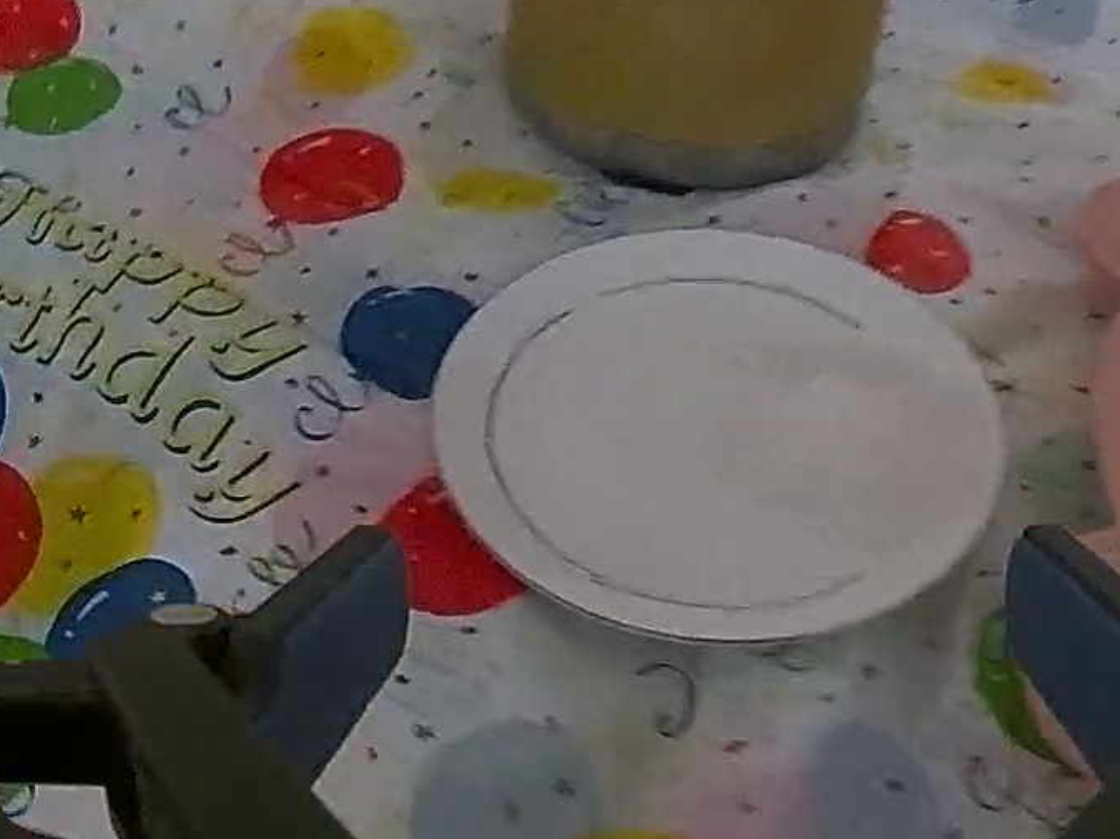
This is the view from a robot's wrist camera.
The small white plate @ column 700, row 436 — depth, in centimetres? ~34.4 centimetres
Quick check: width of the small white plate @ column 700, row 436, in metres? ~0.159 metres
